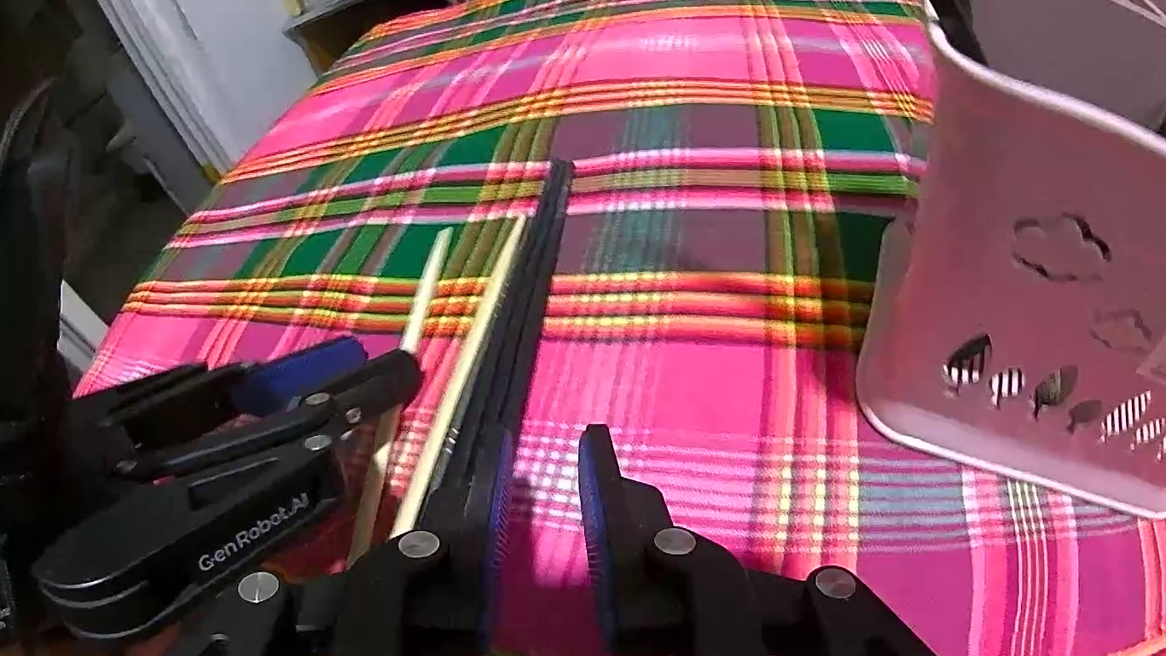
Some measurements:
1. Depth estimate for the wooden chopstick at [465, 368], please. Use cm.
18.7 cm
